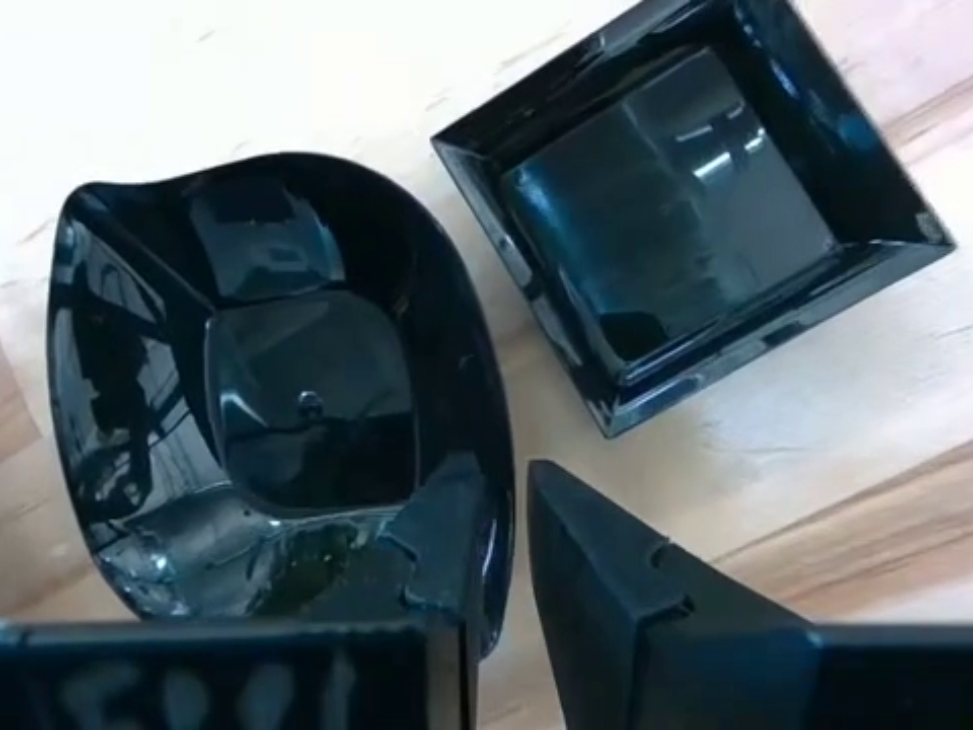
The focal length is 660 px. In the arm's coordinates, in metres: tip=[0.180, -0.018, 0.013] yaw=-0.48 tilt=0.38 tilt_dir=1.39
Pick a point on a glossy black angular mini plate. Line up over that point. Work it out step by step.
Glossy black angular mini plate: at (700, 209)
Where the gripper would land: (511, 467)
Offset right in the image ≈ 0.035 m
Offset up in the image ≈ 0.049 m
Image right, in the arm's axes = (cos(yaw), sin(yaw)) = (cos(-0.48), sin(-0.48)) = (0.887, -0.462)
Image up, in the arm's axes = (-sin(yaw), cos(yaw)) = (0.462, 0.887)
Move = offset right × image right + offset up × image up = 0.035 × (0.887, -0.462) + 0.049 × (0.462, 0.887) = (0.054, 0.027) m
Target = tip + move = (0.180, -0.018) + (0.054, 0.027) = (0.234, 0.009) m
Length of the move = √(0.054² + 0.027²) = 0.060 m
Already lined up (within 0.02 m)? 0.060 ≥ 0.02, so no
